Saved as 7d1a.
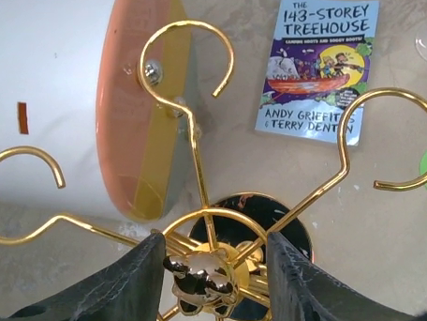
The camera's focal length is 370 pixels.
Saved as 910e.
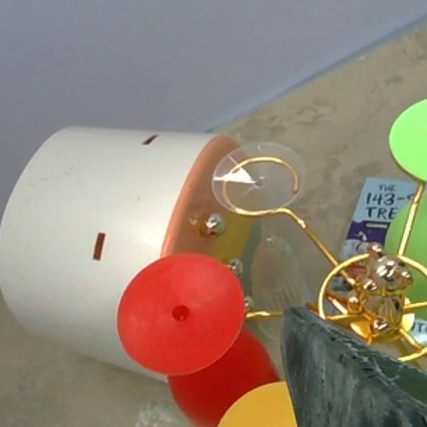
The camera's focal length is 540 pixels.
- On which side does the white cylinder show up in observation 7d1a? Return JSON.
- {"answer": "left"}
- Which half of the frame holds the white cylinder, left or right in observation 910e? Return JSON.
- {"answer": "left"}
